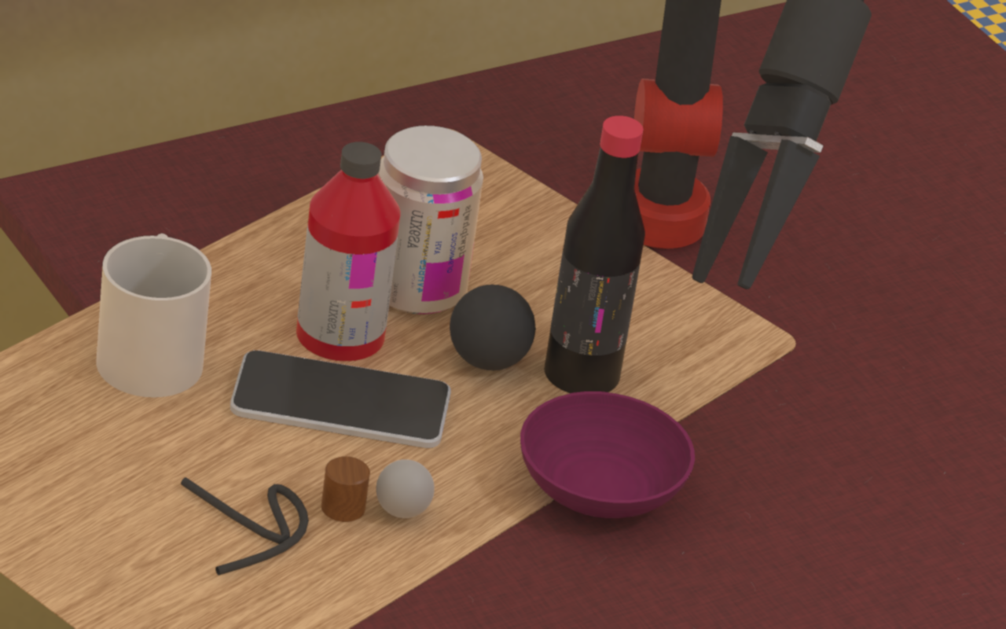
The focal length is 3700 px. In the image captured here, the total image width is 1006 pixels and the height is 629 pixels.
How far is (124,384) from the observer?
2.788 meters

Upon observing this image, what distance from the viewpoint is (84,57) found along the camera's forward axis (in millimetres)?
3158

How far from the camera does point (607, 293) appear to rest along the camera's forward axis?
2797 mm

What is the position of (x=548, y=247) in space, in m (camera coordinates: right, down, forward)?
(0.037, -0.055, 3.009)

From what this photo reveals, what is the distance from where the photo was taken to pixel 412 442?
9.112ft

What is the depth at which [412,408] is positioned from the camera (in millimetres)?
2804

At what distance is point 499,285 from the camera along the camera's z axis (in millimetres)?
2850

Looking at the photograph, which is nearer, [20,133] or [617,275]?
[617,275]

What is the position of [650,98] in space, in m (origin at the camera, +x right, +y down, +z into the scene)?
(0.118, -0.173, 2.962)

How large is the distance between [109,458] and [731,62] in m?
0.804

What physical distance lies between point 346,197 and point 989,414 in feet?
1.773

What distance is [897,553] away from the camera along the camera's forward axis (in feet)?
9.022

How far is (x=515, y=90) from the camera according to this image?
3192 millimetres

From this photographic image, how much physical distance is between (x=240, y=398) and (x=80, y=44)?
49.1 centimetres

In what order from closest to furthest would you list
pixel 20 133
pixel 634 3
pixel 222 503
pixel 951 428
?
pixel 222 503, pixel 951 428, pixel 20 133, pixel 634 3

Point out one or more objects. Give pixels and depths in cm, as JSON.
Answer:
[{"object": "bottle", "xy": [599, 270], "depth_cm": 278.4}]

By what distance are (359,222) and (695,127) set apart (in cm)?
32.9

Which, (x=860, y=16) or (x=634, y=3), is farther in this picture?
(x=634, y=3)
